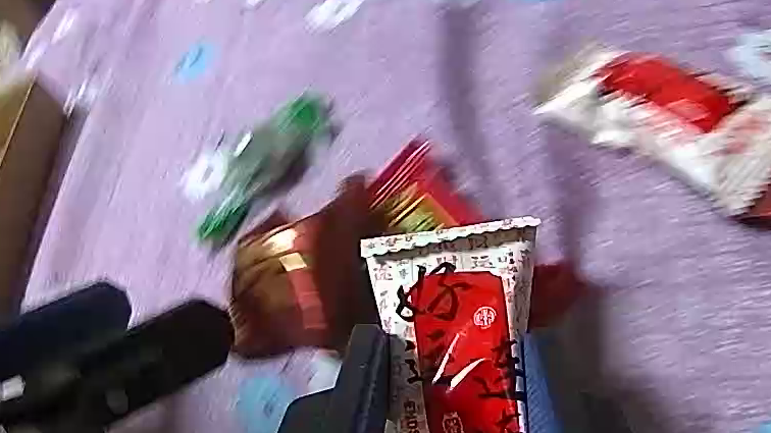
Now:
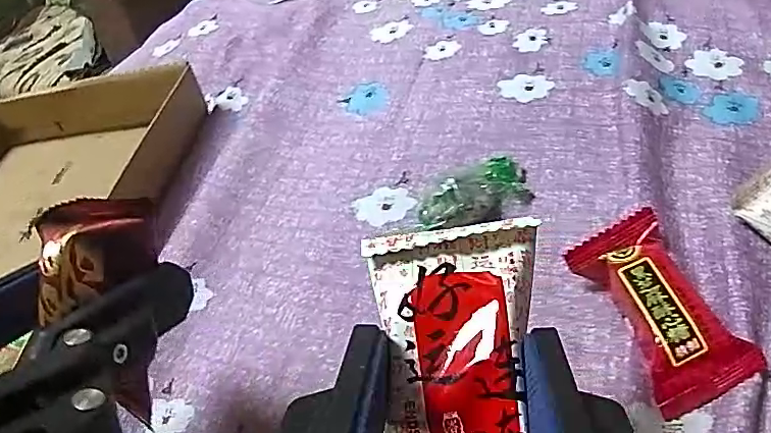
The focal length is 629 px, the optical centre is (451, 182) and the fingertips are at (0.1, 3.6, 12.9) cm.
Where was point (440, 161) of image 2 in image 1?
[254, 113]
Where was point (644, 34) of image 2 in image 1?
out of view
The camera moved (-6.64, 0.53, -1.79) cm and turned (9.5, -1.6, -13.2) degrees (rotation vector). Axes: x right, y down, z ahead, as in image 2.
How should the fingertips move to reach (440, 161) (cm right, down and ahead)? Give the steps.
In image 1: (254, 113)
Lens distortion: small
Without the rotation = (254, 113) rotated by (-9.5, 1.6, 13.2) degrees = (284, 176)
Shift in x = 284 − 440 = -156 px
Pixels from centre = 284 − 451 = -167 px
Depth = (focal length × move right − pixels from centre × move ahead) ÷ shift = (629 × (-6.64) − (-167) × (-1.79)) ÷ (-156) = (-4176.56 − 298.93) ÷ (-156) = -4475.49 ÷ (-156) = 28.7 cm
Right of the camera = (x − centre x) × depth ÷ focal length = (440 − 451) × 28.7 ÷ 629 = -0.5 cm
Down from the camera = (y − centre y) × depth ÷ focal length = (161 − 182) × 28.7 ÷ 629 = -1.0 cm
Offset = (right, down, depth) − fingertips = (-0.5, -1.0, 28.7) − (0.1, 3.6, 12.9) = (-0.6, -4.6, 15.8) cm
Would closing now pinch that exact spot? no
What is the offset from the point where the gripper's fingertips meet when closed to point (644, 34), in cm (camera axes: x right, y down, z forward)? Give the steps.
In image 1: out of view, so can't triangulate
Estimated depth ≈ 30.1 cm
Right of the camera ≈ 9.7 cm
Down from the camera ≈ -7.5 cm
Offset = (right, down, depth) − fingertips = (9.7, -7.5, 30.1) − (0.1, 3.6, 12.9) = (9.6, -11.1, 17.2) cm
Would closing now pinch that exact spot? no
